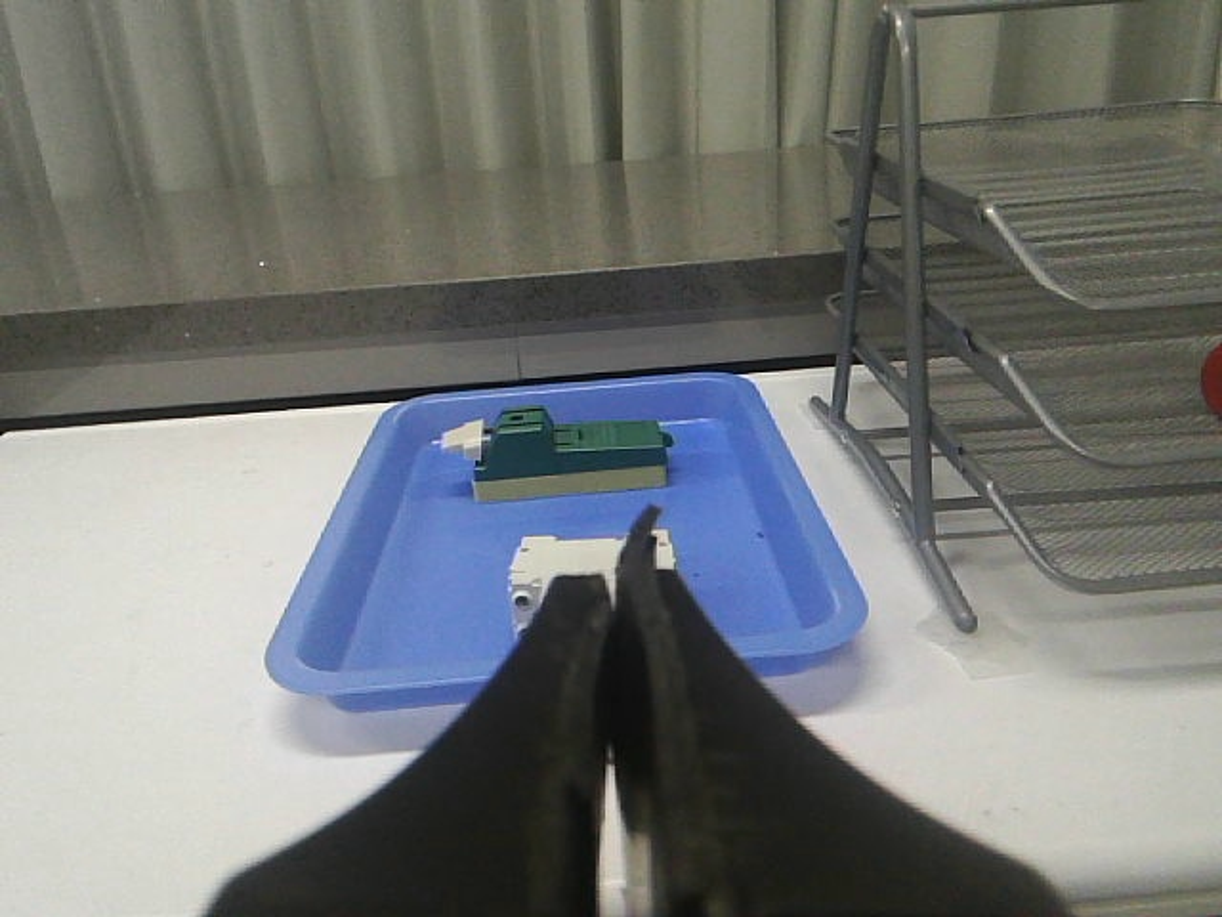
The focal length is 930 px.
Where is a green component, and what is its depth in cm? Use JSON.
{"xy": [604, 453], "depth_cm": 57.4}
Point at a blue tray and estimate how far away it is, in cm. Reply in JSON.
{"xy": [396, 619], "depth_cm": 47.2}
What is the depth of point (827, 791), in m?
0.071
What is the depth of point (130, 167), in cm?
125.5
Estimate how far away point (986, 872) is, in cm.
6.1
